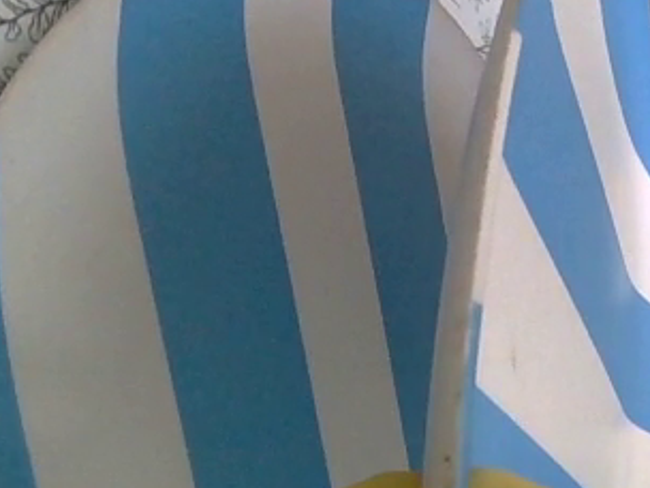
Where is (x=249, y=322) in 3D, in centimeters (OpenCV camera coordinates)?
(-1.5, 1.5, 17.0)

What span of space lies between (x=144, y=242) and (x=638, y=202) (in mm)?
123

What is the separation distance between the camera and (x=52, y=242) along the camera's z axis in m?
0.14

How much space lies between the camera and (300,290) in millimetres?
182

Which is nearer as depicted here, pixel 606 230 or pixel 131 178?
pixel 131 178

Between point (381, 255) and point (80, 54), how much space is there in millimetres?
88

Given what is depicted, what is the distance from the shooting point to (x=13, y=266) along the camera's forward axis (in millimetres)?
132

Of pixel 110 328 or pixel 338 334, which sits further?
pixel 338 334

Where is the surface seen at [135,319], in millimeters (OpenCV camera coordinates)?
(-33, 13, 152)

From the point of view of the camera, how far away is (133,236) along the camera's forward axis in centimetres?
15.1

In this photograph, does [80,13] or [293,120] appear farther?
[293,120]

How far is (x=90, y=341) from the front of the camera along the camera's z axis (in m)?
0.15

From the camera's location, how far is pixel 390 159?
8.23 inches

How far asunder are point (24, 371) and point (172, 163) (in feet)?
0.14

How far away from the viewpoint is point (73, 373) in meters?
0.14

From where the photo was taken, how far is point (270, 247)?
0.18 meters

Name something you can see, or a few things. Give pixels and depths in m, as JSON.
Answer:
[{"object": "round blue-and-white striped plate", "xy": [567, 227], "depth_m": 0.155}]

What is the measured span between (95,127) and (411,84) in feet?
0.32
